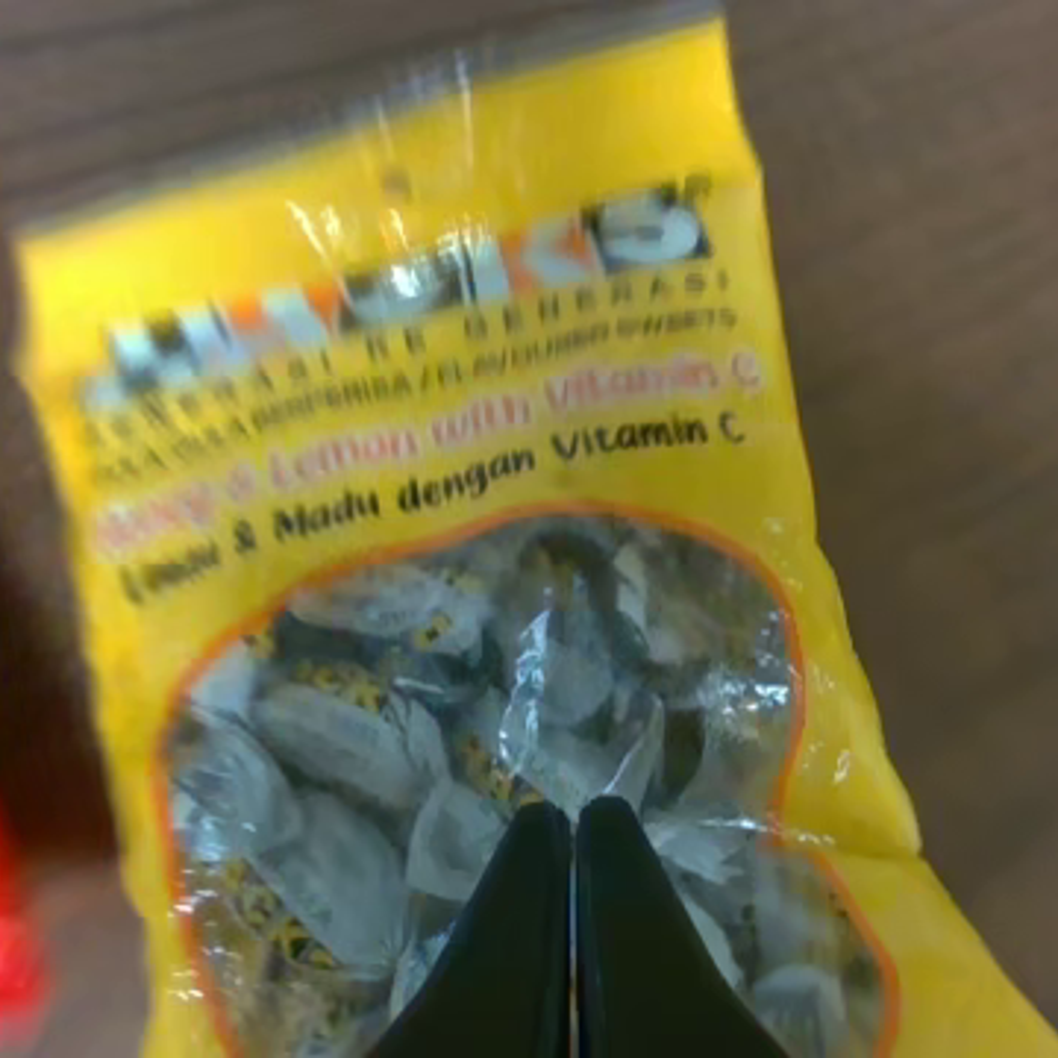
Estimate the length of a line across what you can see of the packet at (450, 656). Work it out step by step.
Physical span: about 10.2 cm
Endpoints: (113, 769), (813, 536)
Span in pixels = sqrt((813 - 113)^2 + (769 - 536)^2) = 738 px
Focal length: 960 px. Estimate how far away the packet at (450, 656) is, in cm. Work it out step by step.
Distance = focal length * physical span / span in pixels = 960 * 10.2 / 738 = 13.3 cm
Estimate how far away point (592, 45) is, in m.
0.165
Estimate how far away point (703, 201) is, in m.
0.150
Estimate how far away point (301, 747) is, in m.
0.124
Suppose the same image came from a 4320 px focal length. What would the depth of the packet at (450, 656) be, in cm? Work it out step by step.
Distance = focal length * physical span / span in pixels = 4320 * 10.2 / 738 = 59.7 cm
